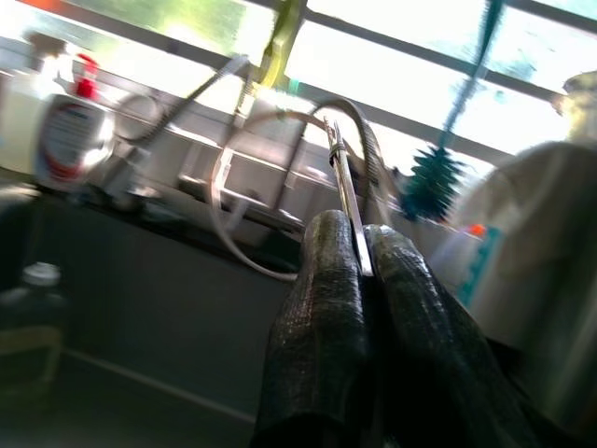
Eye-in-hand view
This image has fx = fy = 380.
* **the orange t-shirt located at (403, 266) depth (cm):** can't see any orange t-shirt
* **utensil in view:** yes
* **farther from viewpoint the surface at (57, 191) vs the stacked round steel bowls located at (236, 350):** no stacked round steel bowls in view
* **more remote of the surface at (364, 31) and the surface at (25, 377):** surface at (364, 31)
